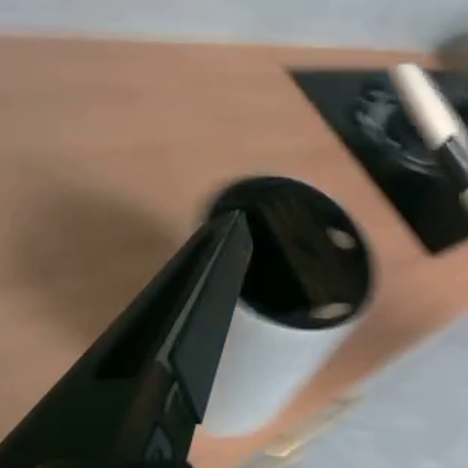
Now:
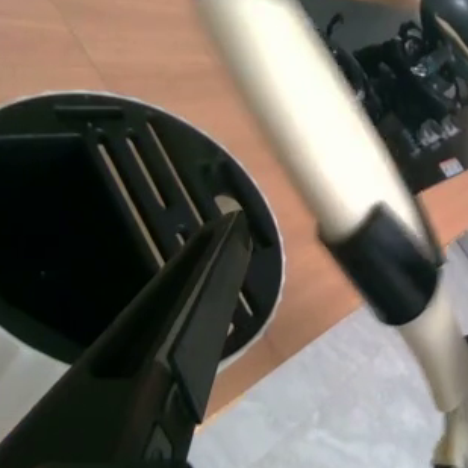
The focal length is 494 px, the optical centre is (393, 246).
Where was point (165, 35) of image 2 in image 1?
[292, 126]
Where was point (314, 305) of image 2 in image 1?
[411, 318]
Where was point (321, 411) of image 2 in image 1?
[434, 440]
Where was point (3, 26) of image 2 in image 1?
[196, 138]
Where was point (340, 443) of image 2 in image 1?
out of view
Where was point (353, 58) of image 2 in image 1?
hidden
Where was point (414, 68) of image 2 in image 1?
out of view
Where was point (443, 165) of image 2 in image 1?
out of view
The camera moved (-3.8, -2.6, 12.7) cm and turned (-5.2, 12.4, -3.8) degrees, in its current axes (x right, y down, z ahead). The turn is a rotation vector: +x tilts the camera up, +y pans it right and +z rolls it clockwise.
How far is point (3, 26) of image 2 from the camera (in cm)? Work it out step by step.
Match in image 1: (196, 138)
Lens distortion: too large to triangulate
Depth by eye ≈ 38.5 cm
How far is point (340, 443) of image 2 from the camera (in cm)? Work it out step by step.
Match in image 1: out of view, so can't triangulate
Depth by eye ≈ 156.9 cm
